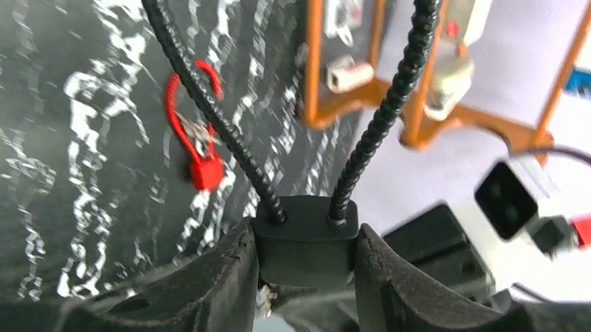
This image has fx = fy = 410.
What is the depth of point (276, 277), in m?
0.140
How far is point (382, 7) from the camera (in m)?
0.614
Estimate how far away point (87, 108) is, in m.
0.315
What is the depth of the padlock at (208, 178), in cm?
44.6
